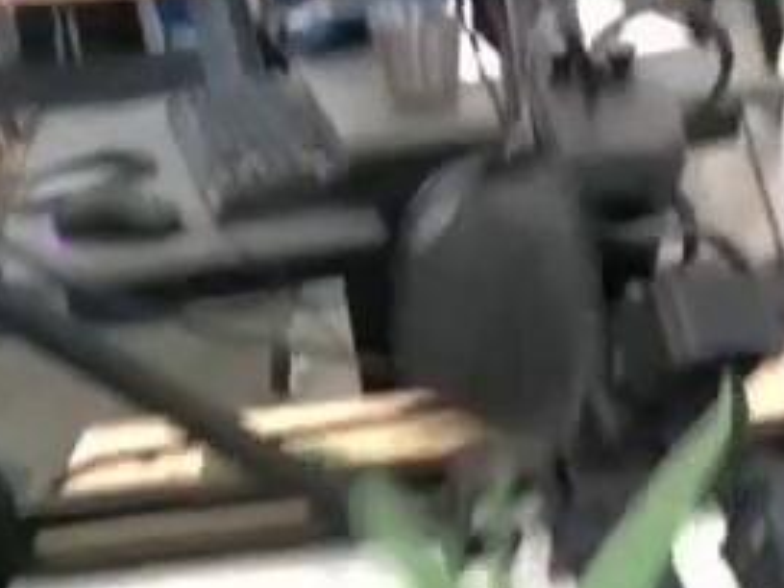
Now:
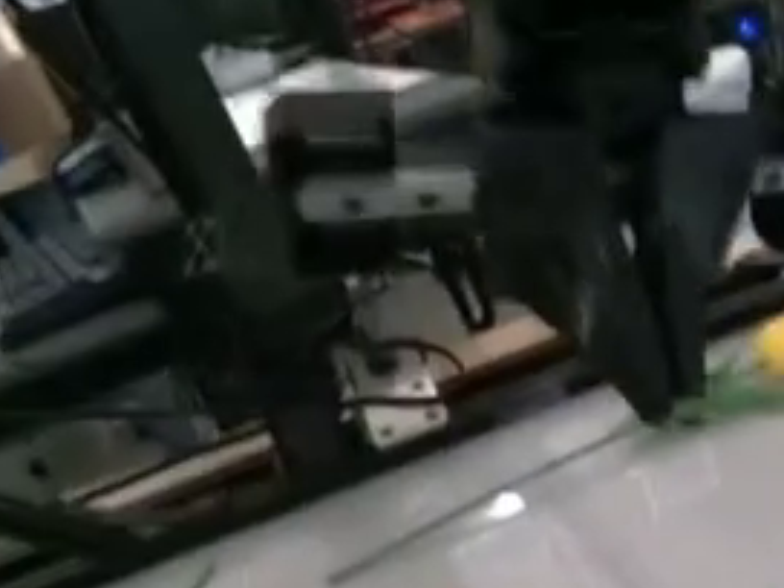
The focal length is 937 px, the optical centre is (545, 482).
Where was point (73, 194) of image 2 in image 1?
[293, 50]
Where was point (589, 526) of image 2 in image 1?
out of view
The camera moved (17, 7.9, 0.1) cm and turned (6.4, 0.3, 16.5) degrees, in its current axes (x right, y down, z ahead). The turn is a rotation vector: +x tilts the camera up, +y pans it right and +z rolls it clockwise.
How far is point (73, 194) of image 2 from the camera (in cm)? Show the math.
In image 1: (293, 50)
Lens distortion: small
Without the rotation = (293, 50) rotated by (-6.4, -0.3, -16.5) degrees = (204, 254)
Disparity in x = 204 - 73 = 131 px
Pixels from centre = 204 - 545 = -341 px
Depth = (focal length * move right - pixels from centre * move ahead) / disparity = (937 * 17 - (-341) * 0.1) / 131 = (15929 - (-34.1)) / 131 = 15963.1 / 131 = 121.9 cm
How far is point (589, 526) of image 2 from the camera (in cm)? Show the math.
In image 1: out of view, so can't triangulate
Estimated depth ≈ 50.3 cm
